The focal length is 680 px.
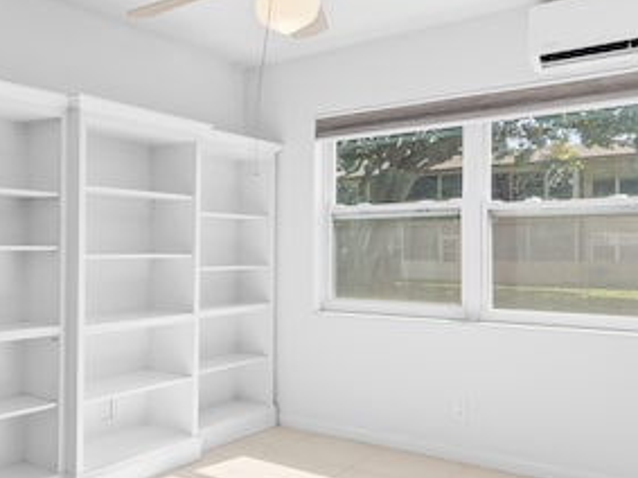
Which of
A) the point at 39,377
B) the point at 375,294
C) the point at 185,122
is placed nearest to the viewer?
the point at 39,377

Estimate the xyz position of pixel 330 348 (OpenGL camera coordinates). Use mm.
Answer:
(45, -740, -4741)

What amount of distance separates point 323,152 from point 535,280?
1590 millimetres

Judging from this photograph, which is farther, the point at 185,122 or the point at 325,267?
the point at 325,267

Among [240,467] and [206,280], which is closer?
[240,467]

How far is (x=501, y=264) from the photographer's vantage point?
440cm

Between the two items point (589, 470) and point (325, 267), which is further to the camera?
point (325, 267)

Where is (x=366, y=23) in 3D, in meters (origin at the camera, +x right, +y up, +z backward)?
(0.25, 1.30, -4.28)

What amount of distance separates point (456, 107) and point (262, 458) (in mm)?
2420

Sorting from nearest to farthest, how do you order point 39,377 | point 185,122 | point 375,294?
point 39,377
point 185,122
point 375,294

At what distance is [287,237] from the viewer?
193 inches

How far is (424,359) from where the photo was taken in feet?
14.6

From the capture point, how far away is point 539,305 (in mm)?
4283

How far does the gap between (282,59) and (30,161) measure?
86.7 inches

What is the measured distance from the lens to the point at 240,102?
511 centimetres

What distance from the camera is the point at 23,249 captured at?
9.98 ft

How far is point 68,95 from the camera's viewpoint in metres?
3.31

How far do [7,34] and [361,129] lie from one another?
2348 mm

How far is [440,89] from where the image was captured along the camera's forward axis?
14.4 feet

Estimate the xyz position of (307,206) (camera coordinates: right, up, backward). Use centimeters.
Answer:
(-11, 23, -484)

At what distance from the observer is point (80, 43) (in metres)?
3.71

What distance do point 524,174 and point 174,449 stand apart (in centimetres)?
260

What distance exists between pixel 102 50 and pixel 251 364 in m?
2.36
